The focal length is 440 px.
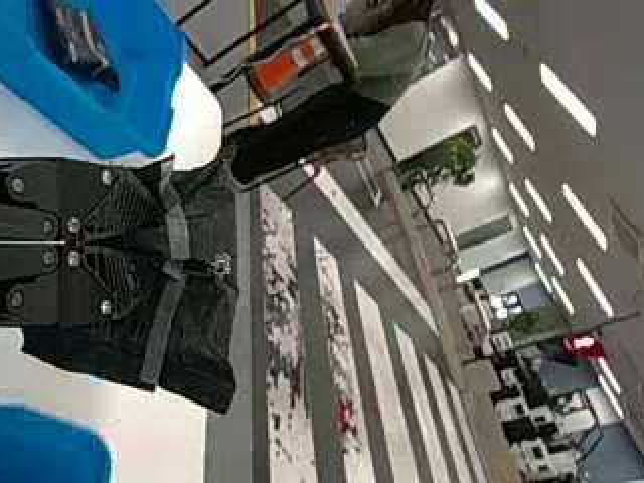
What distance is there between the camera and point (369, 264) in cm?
463.9

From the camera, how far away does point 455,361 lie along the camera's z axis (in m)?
6.42

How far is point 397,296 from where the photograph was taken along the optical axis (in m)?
5.21

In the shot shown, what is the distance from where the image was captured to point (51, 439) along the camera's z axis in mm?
260

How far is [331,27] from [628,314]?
7.12m

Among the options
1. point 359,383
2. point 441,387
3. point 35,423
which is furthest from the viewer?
point 441,387

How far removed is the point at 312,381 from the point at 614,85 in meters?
3.78

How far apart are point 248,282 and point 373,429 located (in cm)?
141.3

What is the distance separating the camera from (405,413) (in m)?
3.66

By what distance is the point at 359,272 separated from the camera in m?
4.19

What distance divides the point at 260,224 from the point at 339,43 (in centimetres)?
123.7

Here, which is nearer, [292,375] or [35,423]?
[35,423]

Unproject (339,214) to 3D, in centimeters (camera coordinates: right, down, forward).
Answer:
(16.5, -27.6, 444.1)

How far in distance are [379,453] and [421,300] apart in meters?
3.96

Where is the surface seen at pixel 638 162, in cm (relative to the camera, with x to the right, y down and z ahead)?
(296.3, -74.8, 424.0)

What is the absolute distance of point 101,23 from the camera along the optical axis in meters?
0.63

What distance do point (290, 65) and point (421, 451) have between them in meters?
3.19

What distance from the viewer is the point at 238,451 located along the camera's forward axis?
5.388 feet

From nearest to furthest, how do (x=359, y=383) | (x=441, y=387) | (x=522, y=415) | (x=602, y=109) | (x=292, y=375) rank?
(x=292, y=375) < (x=359, y=383) < (x=602, y=109) < (x=441, y=387) < (x=522, y=415)

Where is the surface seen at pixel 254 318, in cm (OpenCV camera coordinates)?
(-33.3, 38.0, 213.2)

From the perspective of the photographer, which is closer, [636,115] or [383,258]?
[636,115]

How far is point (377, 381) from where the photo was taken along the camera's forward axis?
3.38 metres
